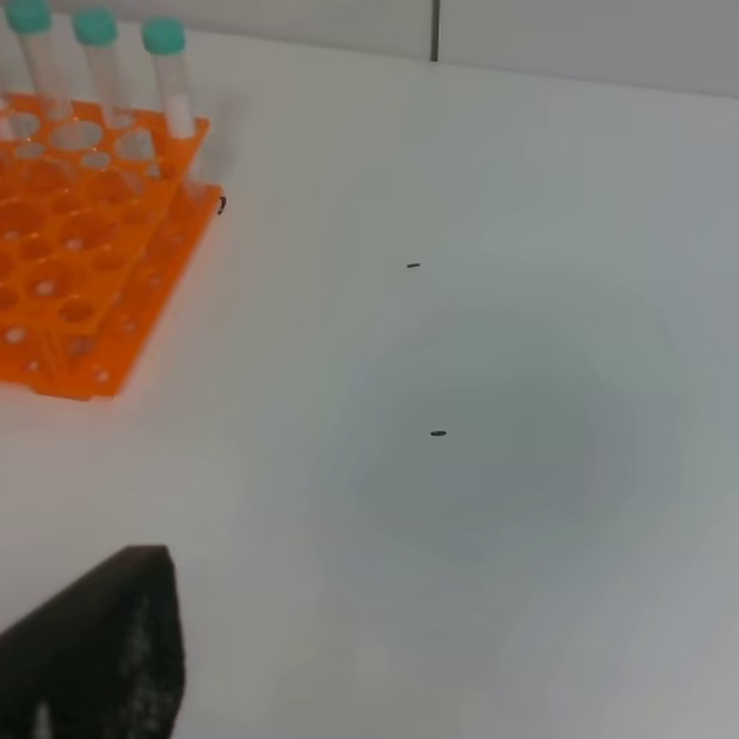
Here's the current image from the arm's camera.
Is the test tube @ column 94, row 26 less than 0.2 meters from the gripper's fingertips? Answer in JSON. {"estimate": false}
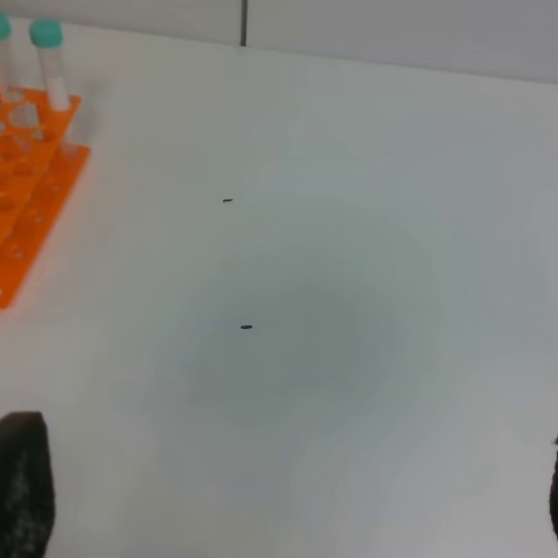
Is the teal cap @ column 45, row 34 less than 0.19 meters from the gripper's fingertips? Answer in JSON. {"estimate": false}
